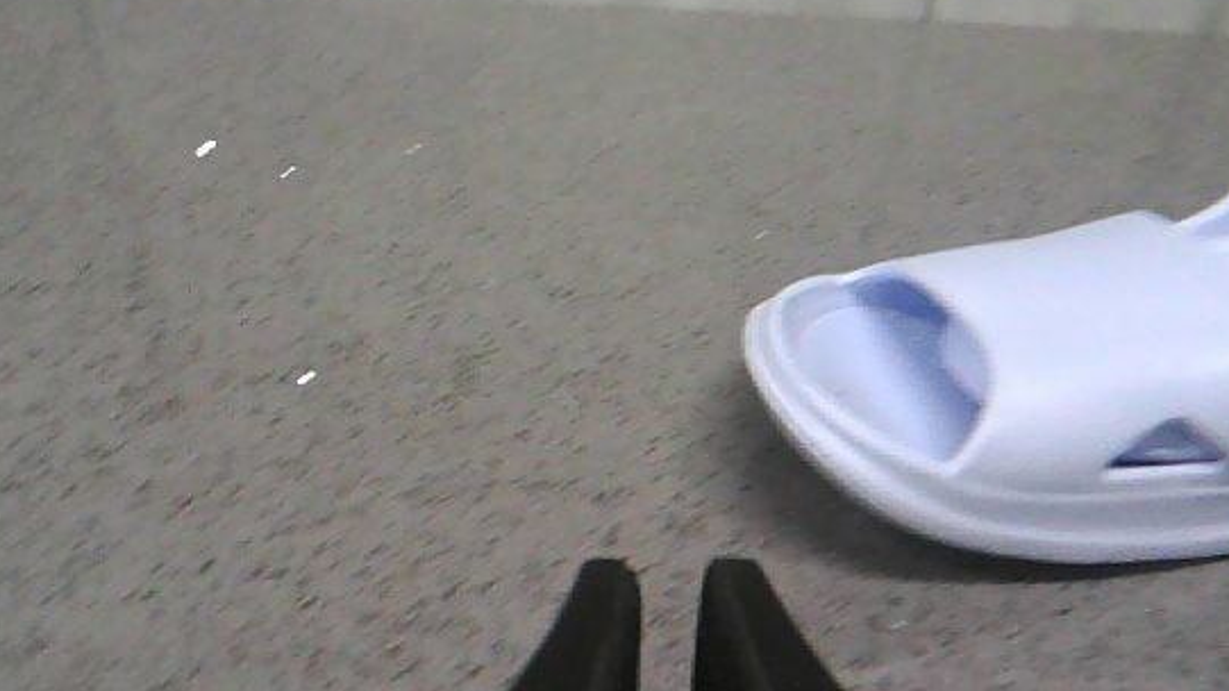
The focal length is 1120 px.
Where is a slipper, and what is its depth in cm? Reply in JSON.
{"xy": [1130, 387], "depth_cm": 25.1}
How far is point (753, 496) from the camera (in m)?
0.28
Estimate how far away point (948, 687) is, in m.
0.24
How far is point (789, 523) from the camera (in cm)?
27.3
